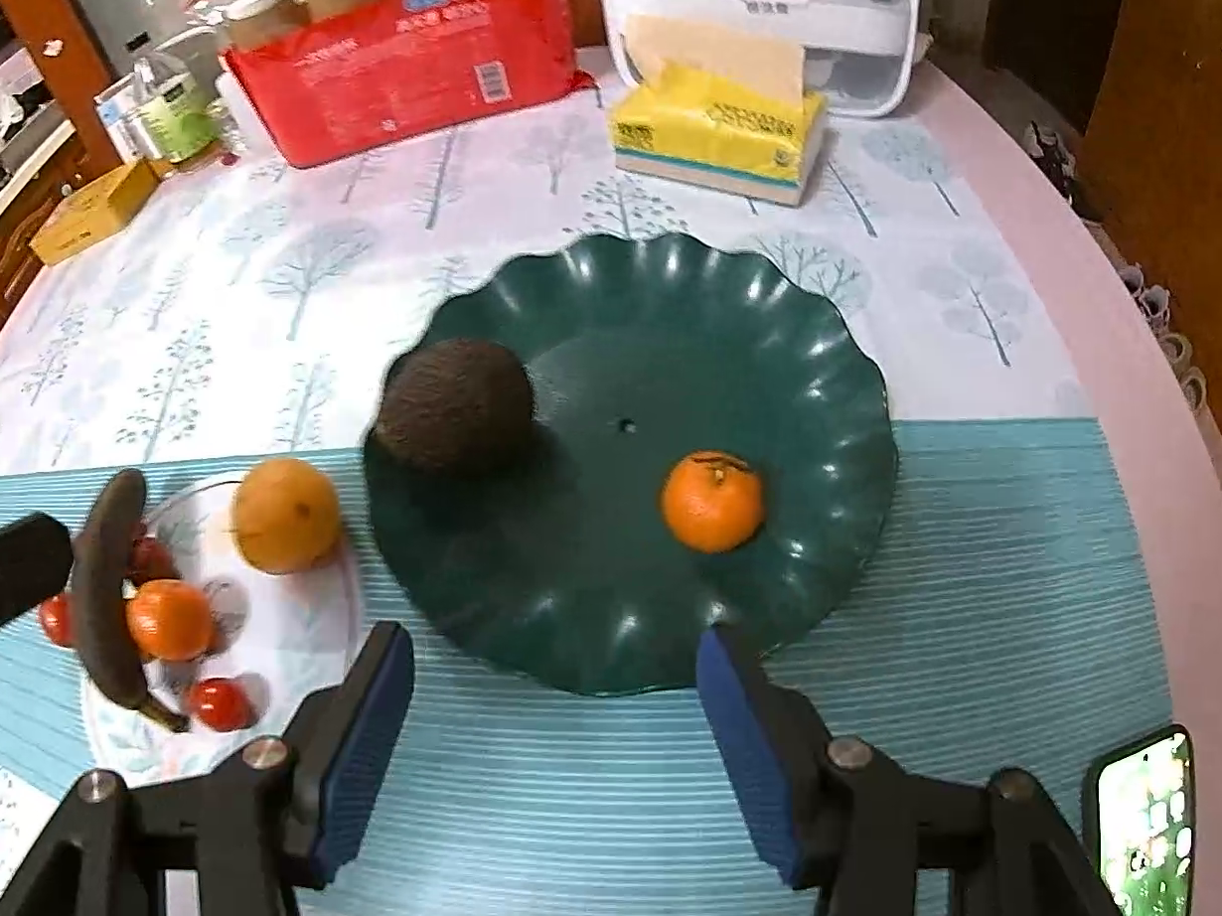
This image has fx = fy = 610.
comparing the avocado and the tangerine, the one that's actually smaller is the tangerine.
Considering only the image's vertical axis, the way the dark overripe banana lies from the dark green scalloped plate at pixel (802, 349) is down.
Horizontally in the image, the tangerine is, relative to the dark overripe banana, to the right.
Which way the avocado moves to reach the tangerine, left or right in the image: right.
In image terms, the vertical direction the avocado must move to reach the yellow tissue pack is up.
